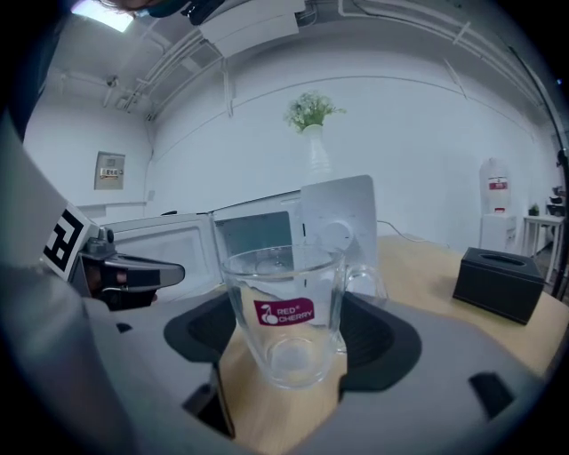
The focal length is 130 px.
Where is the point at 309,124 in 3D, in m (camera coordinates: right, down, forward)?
(0.065, -0.296, 0.328)

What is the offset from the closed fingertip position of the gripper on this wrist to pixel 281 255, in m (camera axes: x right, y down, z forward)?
(0.002, -0.030, 0.002)

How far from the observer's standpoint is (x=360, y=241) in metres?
0.152

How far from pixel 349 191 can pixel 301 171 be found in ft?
2.947

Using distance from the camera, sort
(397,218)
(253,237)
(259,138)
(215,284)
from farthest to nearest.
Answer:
(259,138) → (397,218) → (253,237) → (215,284)

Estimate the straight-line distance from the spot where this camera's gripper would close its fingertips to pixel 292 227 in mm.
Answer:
146

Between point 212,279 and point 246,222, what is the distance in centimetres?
24.9

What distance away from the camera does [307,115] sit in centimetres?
31.9

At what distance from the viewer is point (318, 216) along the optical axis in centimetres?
17.7

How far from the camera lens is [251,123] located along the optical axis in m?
1.031

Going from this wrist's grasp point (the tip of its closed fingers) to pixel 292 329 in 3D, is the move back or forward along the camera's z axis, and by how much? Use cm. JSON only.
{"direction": "back", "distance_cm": 4.5}

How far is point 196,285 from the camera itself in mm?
338

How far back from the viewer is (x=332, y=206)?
16.5cm

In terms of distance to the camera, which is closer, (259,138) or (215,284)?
(215,284)

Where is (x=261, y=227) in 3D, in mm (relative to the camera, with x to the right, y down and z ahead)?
(-115, -3, 601)

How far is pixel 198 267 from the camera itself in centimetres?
35.8

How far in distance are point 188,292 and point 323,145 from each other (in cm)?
57.2

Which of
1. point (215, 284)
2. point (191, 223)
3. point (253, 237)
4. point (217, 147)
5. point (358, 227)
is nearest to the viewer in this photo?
point (358, 227)

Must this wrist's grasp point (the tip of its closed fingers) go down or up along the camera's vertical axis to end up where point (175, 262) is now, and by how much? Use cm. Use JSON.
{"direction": "down", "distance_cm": 4.3}

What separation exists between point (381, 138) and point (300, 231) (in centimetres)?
111.6

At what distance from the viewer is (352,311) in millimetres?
66

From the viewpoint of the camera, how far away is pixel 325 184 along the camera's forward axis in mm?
166

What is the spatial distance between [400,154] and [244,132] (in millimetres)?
1315

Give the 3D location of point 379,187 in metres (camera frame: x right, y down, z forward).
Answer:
(0.659, -0.286, 0.832)

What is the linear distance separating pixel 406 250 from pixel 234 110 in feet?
5.914

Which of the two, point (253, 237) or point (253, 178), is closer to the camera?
point (253, 237)

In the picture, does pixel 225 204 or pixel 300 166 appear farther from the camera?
pixel 225 204
